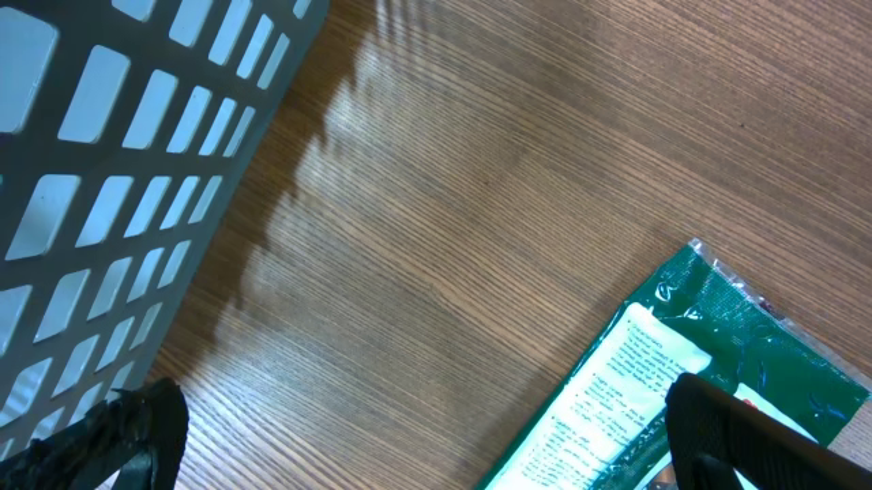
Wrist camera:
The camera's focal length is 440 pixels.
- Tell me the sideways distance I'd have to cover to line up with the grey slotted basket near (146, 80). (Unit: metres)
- 0.093 m left.
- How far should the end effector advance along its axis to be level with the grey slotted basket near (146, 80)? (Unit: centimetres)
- 7.8 cm.
